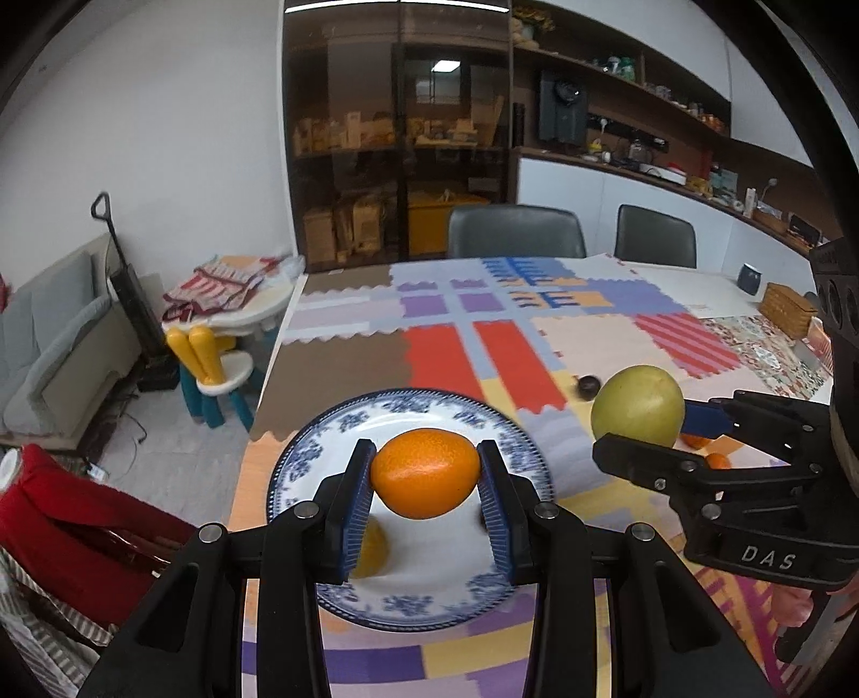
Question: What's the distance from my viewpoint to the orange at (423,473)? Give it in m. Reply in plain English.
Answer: Looking through the camera, the orange at (423,473) is about 0.094 m away.

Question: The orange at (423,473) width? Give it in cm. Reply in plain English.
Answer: The width of the orange at (423,473) is 3.6 cm.

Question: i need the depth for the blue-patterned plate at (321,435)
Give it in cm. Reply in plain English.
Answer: The distance from the camera to the blue-patterned plate at (321,435) is 27.5 cm.

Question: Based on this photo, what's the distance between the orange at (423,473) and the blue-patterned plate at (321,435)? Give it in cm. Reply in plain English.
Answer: The orange at (423,473) and the blue-patterned plate at (321,435) are 20.5 cm apart.

